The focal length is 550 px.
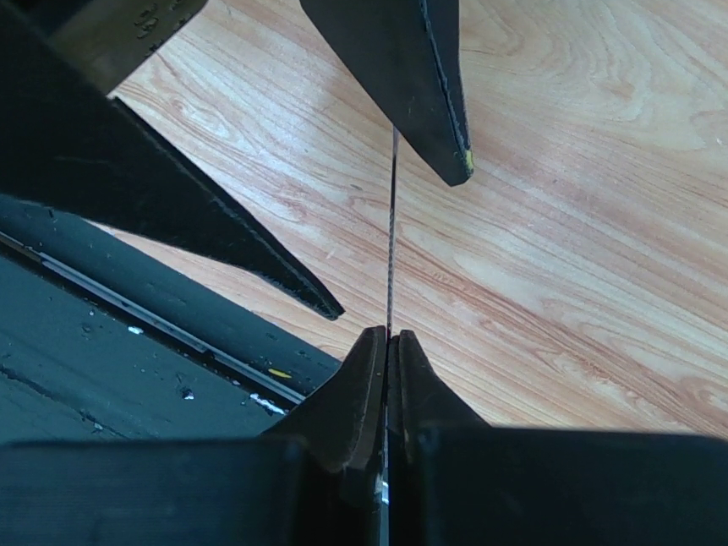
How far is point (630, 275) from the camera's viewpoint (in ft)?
0.79

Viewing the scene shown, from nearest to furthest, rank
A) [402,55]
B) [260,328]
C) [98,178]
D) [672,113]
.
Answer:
1. [98,178]
2. [402,55]
3. [672,113]
4. [260,328]

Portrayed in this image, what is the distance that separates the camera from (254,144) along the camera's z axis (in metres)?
0.26

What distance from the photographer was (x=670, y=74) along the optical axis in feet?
0.71

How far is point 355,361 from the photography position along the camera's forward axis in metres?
0.12

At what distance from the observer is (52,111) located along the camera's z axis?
67mm

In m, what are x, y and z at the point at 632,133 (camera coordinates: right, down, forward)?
(0.114, -0.059, 0.226)

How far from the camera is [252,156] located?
0.841 ft

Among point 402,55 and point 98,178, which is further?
point 402,55

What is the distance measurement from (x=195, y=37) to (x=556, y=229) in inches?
7.22

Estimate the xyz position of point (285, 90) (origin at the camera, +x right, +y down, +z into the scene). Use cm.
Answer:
(-3.5, -8.2, 24.6)

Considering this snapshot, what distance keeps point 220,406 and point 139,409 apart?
46 mm

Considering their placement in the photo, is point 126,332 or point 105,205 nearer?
point 105,205

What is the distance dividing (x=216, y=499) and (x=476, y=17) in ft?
0.77

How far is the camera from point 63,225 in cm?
29.2

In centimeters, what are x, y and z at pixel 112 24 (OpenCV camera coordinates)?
(-4.9, -4.8, 10.7)

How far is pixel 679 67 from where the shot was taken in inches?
8.51

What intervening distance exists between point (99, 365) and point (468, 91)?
23.5cm

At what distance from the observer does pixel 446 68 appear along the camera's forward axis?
12.3cm

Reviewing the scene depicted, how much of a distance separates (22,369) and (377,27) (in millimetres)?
281

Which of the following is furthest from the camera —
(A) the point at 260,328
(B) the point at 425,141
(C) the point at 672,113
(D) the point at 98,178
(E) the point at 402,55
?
(A) the point at 260,328

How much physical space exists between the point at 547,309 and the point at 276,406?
0.15 meters

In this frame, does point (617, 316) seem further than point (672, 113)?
Yes
